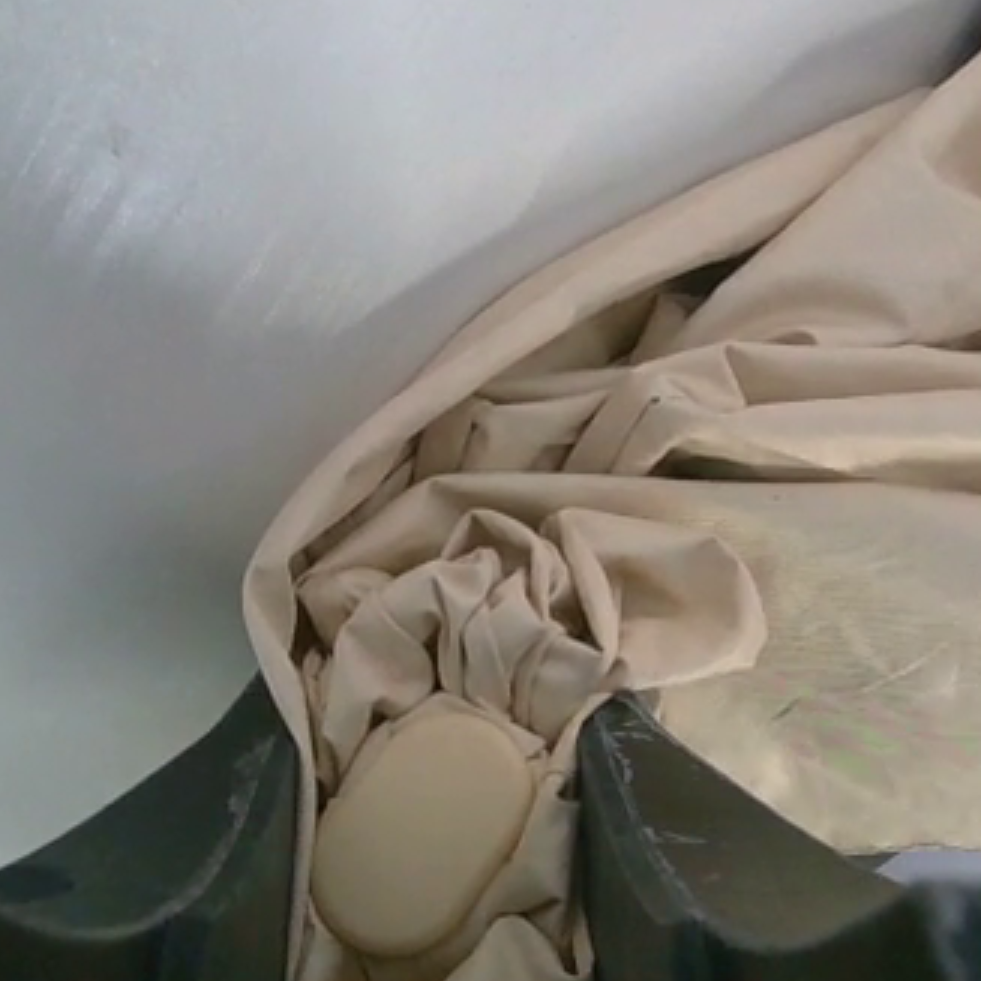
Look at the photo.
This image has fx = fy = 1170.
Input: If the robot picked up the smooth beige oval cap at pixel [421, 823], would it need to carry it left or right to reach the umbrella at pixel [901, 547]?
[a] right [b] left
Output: [a]
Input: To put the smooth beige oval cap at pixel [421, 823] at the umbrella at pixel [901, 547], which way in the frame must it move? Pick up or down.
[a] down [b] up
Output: [b]
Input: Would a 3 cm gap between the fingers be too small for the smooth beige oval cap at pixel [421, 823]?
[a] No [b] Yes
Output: [a]
